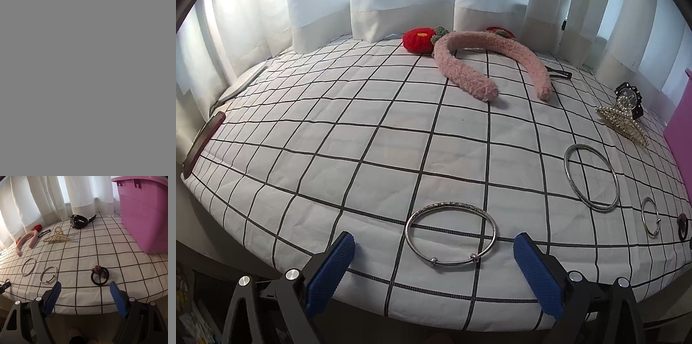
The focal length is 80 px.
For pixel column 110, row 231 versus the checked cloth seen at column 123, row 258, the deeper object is pixel column 110, row 231.
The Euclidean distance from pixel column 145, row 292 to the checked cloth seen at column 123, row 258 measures 9.2 centimetres.
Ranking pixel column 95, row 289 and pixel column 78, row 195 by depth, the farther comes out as pixel column 78, row 195.
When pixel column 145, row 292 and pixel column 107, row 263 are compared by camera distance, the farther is pixel column 107, row 263.
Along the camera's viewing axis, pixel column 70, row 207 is 36.4 centimetres out.
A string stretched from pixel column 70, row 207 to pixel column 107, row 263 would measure 37.1 centimetres.
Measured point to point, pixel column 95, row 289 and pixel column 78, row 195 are 33.5 centimetres apart.
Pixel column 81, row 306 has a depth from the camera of 12.4 centimetres.
